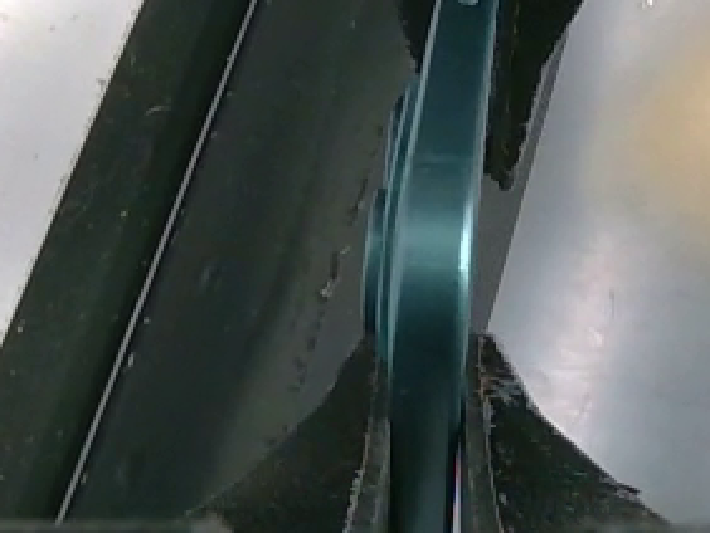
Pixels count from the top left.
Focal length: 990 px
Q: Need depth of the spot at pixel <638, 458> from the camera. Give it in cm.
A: 41.8 centimeters
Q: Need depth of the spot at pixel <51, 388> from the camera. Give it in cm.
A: 33.3 centimeters
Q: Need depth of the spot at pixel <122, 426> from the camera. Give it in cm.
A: 33.6 centimeters
